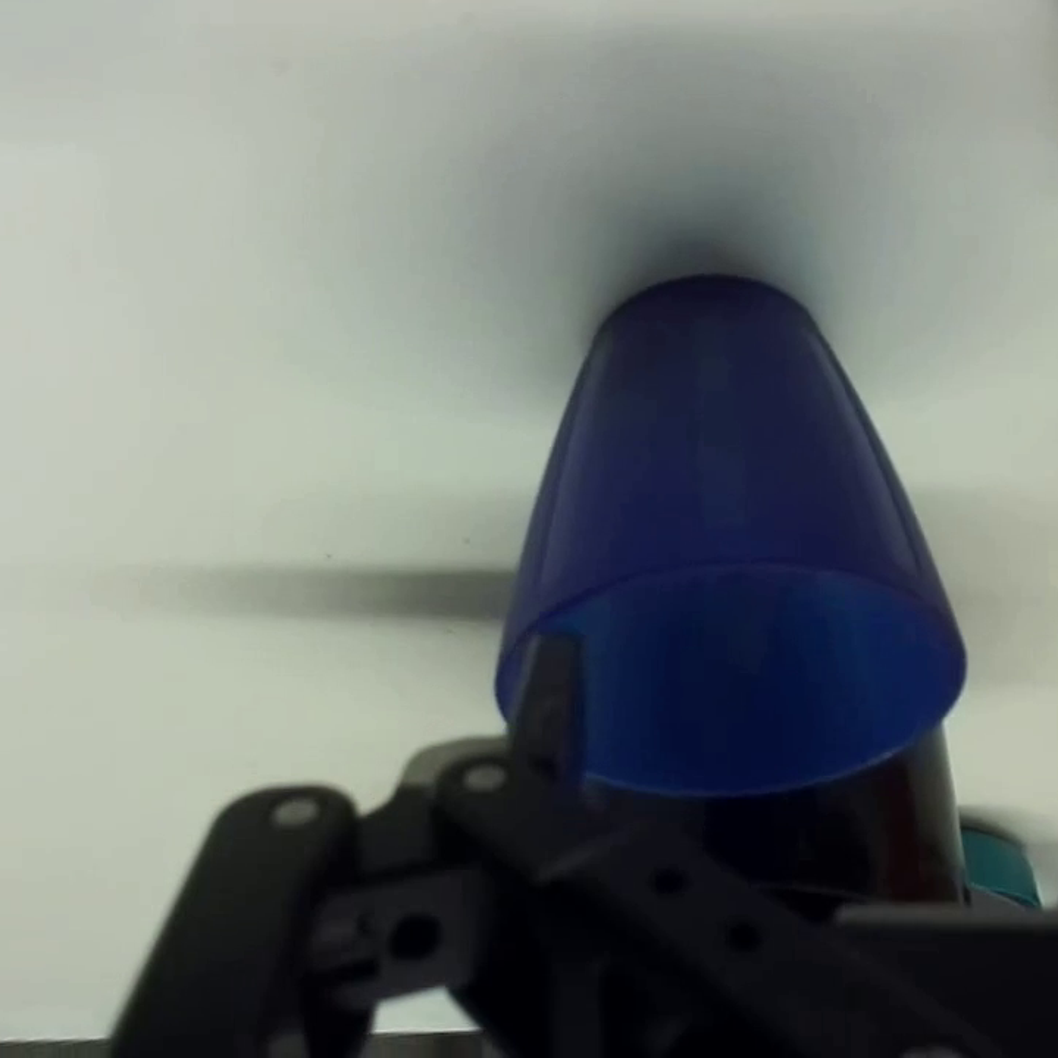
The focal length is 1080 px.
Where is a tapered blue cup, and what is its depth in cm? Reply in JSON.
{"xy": [725, 560], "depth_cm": 15.0}
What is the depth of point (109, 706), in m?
0.345
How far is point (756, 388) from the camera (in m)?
0.179
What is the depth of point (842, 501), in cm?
16.3
